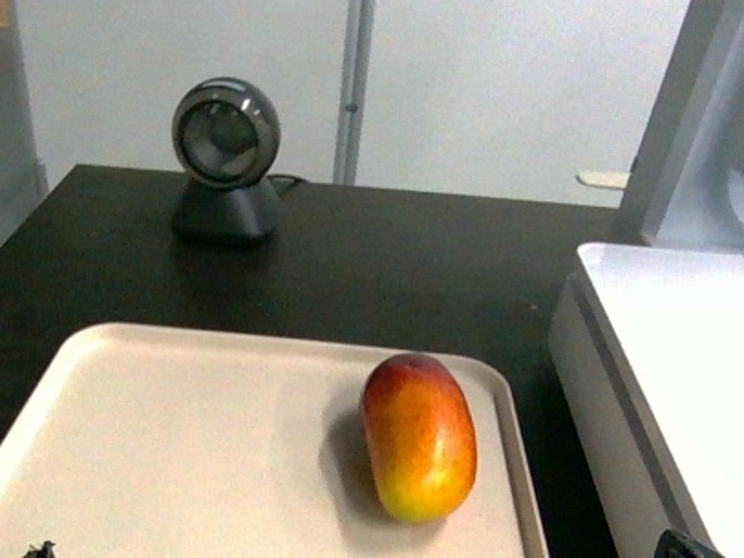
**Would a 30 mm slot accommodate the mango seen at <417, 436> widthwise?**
no

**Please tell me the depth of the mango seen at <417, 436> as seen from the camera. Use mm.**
It's about 381 mm away.

